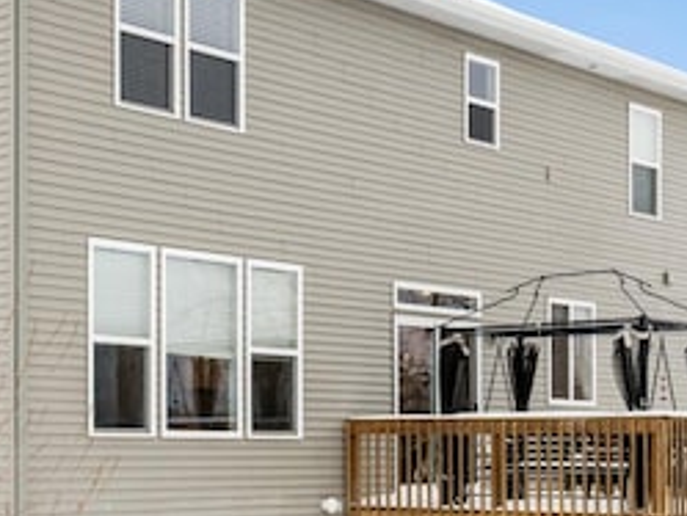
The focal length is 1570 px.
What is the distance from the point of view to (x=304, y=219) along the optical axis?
1541 cm

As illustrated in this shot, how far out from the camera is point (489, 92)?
1840cm

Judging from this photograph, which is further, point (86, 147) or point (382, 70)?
point (382, 70)

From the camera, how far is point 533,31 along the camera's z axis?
18.4m

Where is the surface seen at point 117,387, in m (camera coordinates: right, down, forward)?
(-1.93, 1.11, 13.27)

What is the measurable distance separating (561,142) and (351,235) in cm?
451

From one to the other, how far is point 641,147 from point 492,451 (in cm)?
765

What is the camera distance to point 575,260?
19.7 metres

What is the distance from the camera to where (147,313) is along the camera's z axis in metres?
13.6

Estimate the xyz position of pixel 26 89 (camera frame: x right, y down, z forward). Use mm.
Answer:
(-2545, -1358, 12441)

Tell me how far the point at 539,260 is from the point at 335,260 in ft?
13.4

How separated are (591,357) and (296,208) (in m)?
6.06

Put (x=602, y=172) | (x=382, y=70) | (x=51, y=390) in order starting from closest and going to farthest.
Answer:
(x=51, y=390)
(x=382, y=70)
(x=602, y=172)

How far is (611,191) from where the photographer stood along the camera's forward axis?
2045 cm

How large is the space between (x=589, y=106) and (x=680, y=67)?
252 cm

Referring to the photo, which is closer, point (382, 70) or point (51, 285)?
point (51, 285)

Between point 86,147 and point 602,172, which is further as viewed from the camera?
point 602,172

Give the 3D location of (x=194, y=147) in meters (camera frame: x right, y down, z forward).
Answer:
(-1.35, -1.00, 14.18)

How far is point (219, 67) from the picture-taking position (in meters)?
14.6

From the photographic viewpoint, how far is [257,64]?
15.0 meters

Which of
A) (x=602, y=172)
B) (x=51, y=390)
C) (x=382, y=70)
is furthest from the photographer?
(x=602, y=172)

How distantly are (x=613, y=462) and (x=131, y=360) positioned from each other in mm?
4437

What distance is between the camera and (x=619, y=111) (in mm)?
20657
